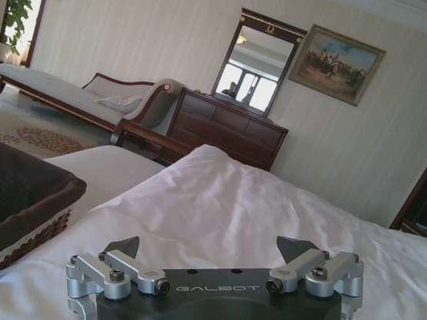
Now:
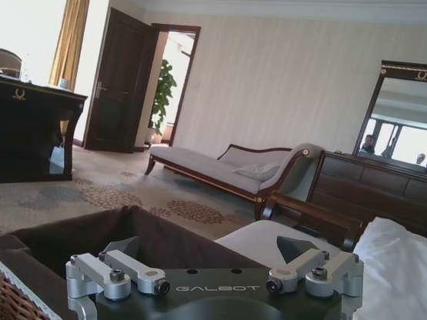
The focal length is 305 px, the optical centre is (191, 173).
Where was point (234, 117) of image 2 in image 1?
[101, 43]
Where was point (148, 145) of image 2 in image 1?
[0, 63]
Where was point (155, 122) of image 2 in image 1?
[9, 37]
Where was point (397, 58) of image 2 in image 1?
[254, 8]
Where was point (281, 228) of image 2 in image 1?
[125, 153]
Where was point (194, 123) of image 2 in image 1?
[56, 44]
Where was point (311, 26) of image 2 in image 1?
out of view
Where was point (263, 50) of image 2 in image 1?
out of view
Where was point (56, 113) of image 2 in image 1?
out of view
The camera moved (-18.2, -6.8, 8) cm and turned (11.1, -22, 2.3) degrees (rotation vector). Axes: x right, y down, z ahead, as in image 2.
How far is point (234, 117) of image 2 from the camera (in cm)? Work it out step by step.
Same point in image 1: (101, 43)
Lens distortion: small
Corrected for the turn = (101, 43) rotated by (-11.1, 22, -2.3) degrees = (219, 113)
Parallax in x = 219 - 234 = -15 px
Pixels from centre = 219 - 191 = 28 px
Depth = (focal length * move right - pixels from centre * move ahead) / parallax = (305 * (-18.2) - 28 * 8) / (-15) = (-5551 - 224) / (-15) = -5775 / (-15) = 385.0 cm
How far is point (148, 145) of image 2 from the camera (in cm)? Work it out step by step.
Same point in image 1: (0, 63)
Lens distortion: small
Corrected for the turn = (0, 63) rotated by (-11.1, 22, -2.3) degrees = (139, 141)
Parallax in x = 139 - 148 = -9 px, too small to triangulate
Estimated depth ~ 542.9 cm
